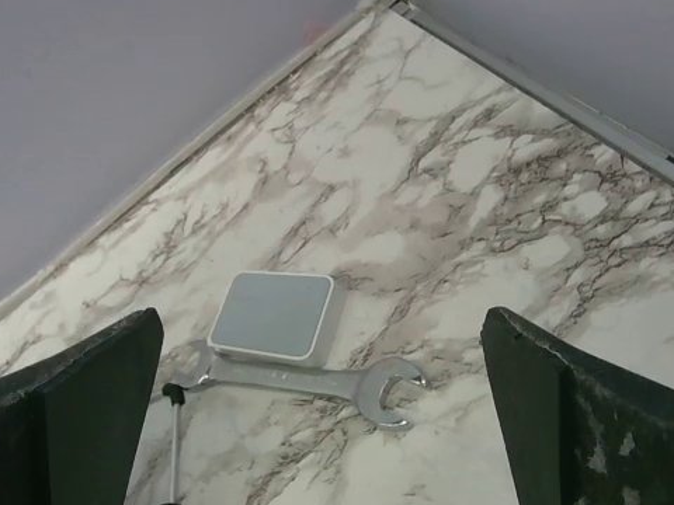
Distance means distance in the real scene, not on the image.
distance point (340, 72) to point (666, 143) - 32.8 centimeters
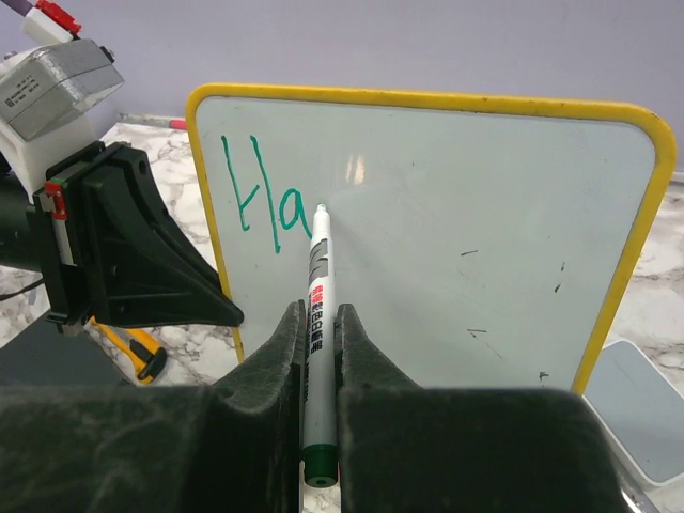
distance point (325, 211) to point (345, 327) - 9.0 centimeters
